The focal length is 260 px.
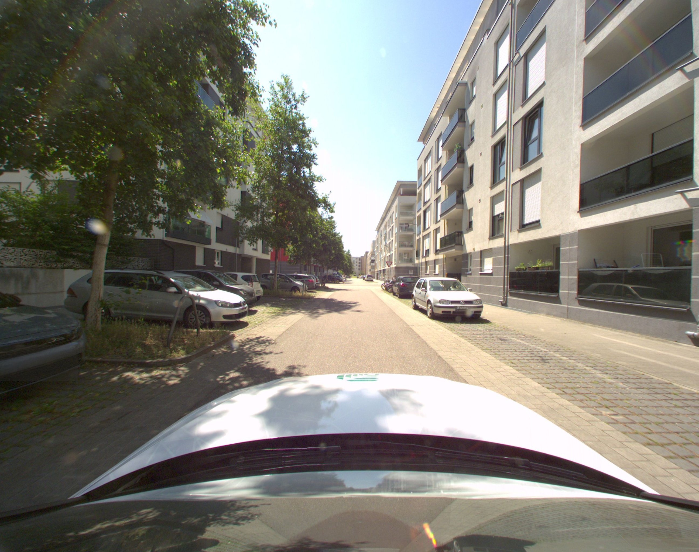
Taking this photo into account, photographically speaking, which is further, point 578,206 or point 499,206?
point 499,206

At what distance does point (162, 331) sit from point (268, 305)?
6415mm

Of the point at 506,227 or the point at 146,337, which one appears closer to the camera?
the point at 146,337

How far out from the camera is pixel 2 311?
3238 millimetres

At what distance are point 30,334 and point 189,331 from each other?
3163 millimetres

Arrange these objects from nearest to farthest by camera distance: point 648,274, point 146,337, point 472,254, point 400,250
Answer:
1. point 146,337
2. point 648,274
3. point 472,254
4. point 400,250

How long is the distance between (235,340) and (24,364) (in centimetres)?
326

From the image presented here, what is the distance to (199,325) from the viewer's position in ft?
22.3

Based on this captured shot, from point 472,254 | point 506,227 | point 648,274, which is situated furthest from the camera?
point 472,254

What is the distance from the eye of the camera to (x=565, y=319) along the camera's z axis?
8693 mm

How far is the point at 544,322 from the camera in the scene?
26.8 feet

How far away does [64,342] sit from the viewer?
3278mm

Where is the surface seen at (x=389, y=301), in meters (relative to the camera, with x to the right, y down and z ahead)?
(2.00, 1.50, 14.76)

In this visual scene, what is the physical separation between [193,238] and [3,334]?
50.3 feet

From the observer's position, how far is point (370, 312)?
34.5ft

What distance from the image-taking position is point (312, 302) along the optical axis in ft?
48.2

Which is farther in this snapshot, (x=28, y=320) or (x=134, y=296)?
(x=134, y=296)

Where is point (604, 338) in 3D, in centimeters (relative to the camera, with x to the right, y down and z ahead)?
(586, 149, 613)

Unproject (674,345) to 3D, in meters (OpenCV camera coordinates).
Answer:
(6.73, 1.49, 5.51)

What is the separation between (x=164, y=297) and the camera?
679 cm

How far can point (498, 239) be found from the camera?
13.6 metres

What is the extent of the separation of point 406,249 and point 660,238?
133 feet

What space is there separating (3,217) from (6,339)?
35.0 feet
